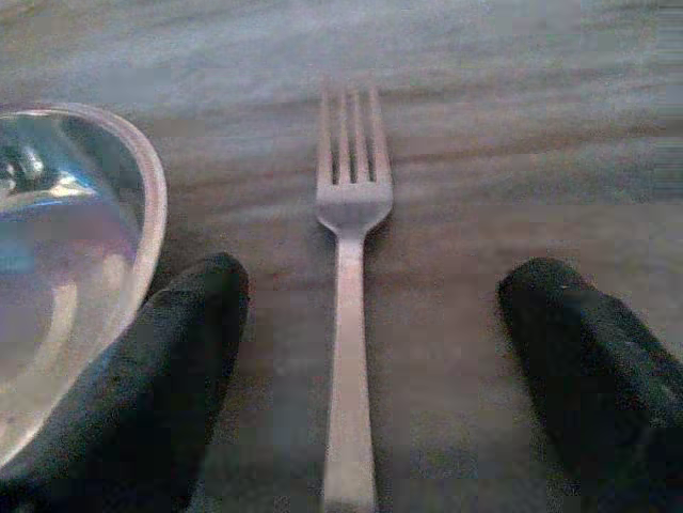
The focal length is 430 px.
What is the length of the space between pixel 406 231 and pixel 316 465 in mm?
61

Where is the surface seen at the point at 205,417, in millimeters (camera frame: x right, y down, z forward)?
(-23, 29, 73)

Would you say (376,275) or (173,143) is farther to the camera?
(173,143)

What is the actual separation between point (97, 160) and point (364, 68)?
0.098 meters

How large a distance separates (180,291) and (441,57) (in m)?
0.134

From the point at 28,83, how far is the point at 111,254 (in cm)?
13.9

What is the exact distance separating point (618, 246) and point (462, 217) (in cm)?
3.7

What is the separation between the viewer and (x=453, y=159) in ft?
0.409

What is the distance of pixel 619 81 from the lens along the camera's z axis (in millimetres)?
136

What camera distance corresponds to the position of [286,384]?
91mm

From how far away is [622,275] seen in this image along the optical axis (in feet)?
0.309

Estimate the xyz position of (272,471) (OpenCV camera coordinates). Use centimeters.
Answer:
(-1.2, 4.2, 8.0)

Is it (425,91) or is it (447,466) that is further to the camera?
(425,91)

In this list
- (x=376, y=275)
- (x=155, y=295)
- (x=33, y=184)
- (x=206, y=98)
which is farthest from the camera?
(x=206, y=98)

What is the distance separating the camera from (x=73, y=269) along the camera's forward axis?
0.403 ft

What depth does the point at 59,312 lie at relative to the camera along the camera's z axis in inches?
4.62

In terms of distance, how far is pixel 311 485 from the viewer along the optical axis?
0.078 metres

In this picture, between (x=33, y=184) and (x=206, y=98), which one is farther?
(x=206, y=98)

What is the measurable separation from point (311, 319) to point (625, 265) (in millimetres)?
73

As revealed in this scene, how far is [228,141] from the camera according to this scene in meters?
0.147

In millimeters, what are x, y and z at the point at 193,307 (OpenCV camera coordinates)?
(-25, 10, 72)

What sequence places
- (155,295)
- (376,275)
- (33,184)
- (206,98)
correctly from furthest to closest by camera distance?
(206,98) → (33,184) → (376,275) → (155,295)

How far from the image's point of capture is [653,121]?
12.3 centimetres
